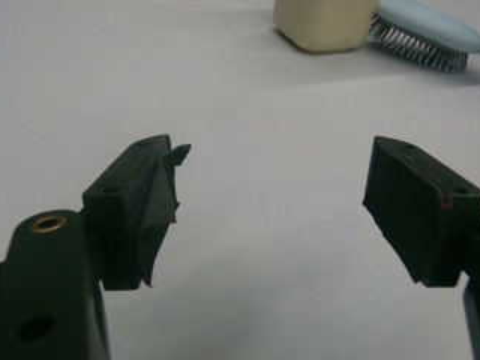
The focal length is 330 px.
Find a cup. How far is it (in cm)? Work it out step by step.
Position in the image: (324, 23)
Opposite edges: (276, 26), (369, 26)
Apparent size = 369 - 276 = 93 px
True size ~ 9.0 cm
Distance from the camera = focal length * true size / apparent size = 330 * 9.0 / 93 = 31.9 cm
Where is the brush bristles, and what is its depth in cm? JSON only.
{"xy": [417, 47], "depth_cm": 33.9}
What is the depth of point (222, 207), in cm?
17.0
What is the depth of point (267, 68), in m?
0.288
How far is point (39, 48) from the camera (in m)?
0.262
